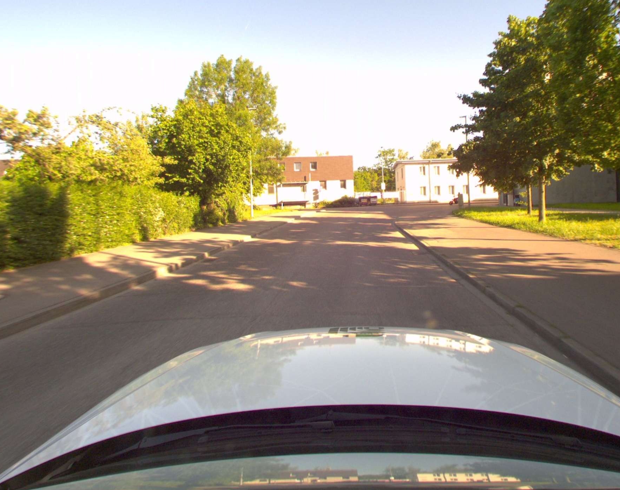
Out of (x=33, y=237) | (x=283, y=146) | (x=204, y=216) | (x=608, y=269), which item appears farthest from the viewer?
(x=283, y=146)

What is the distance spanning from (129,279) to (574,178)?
2938 centimetres

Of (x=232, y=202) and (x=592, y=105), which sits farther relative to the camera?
(x=232, y=202)

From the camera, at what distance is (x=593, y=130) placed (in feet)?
24.5

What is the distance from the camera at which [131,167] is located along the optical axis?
36.8 feet

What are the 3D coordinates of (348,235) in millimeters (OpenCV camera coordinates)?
(1616, -413, 13586)

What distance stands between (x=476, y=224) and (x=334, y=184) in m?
36.8

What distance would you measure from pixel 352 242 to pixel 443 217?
9776 millimetres

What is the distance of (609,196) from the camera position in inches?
920

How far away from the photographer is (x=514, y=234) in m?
10.2

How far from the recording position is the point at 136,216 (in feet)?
45.2

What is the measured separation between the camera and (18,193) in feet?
29.3

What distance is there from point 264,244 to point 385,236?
454 centimetres

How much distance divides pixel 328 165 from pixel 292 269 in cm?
4370

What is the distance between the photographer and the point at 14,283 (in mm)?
7574

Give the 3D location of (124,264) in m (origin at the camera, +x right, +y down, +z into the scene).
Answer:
(-4.52, 0.39, 9.25)

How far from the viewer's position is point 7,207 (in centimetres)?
868

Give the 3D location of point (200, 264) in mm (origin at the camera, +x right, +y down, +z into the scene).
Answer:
(-2783, 433, 9522)

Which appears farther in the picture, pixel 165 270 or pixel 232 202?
pixel 232 202

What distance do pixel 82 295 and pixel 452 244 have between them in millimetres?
8402

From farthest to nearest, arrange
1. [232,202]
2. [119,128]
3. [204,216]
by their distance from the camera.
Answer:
[232,202], [204,216], [119,128]

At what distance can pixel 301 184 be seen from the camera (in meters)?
49.9
